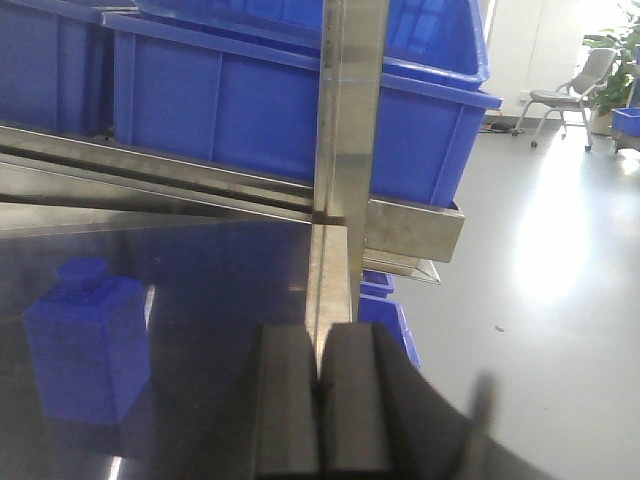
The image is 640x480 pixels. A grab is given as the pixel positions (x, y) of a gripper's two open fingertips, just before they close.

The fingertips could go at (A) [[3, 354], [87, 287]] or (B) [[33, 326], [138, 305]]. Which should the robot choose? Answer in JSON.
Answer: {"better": "A", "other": "slips"}

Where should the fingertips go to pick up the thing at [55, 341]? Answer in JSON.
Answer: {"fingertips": [[2, 330], [165, 301]]}

